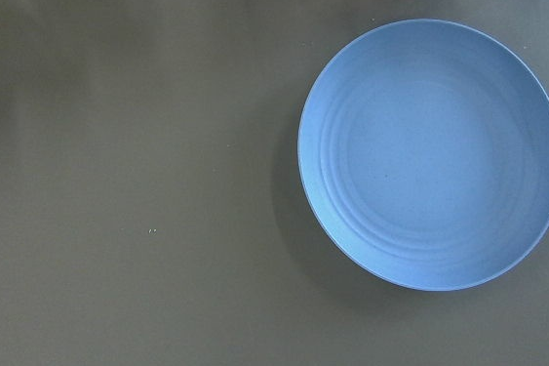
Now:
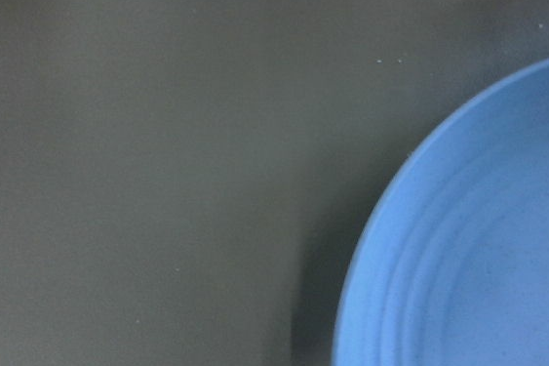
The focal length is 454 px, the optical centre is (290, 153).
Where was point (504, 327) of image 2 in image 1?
[373, 149]
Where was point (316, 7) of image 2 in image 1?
[272, 23]
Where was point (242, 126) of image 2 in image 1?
[247, 79]
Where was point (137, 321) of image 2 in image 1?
[214, 168]
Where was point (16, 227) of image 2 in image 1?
[154, 135]
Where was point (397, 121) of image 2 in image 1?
[315, 68]
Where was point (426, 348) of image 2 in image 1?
[340, 162]
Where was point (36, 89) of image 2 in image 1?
[153, 74]
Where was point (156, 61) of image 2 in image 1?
[205, 56]
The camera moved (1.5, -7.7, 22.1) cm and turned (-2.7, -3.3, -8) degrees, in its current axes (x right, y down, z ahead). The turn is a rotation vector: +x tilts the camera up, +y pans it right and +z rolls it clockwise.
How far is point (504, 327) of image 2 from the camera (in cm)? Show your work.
Match in image 1: (373, 149)
Lens distortion: small
With the camera's turn undone = (373, 149) rotated by (2.7, 3.3, 8) degrees = (402, 141)
Shift in y = 141 - 327 = -186 px
Pixels from centre = 141 - 153 = -12 px
Depth = (focal length * move down - pixels from centre * move ahead) / shift = (454 * (-7.7) - (-12) * 22.1) / (-186) = (-3495.8 - (-265.2)) / (-186) = -3230.6 / (-186) = 17.4 cm
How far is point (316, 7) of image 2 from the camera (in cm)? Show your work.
Match in image 1: (272, 23)
Lens distortion: small
With the camera's turn undone = (272, 23) rotated by (2.7, 3.3, 8) degrees = (318, 0)
Shift in y = 0 - 7 = -7 px, too small to triangulate
Depth by eye ≈ 18.4 cm
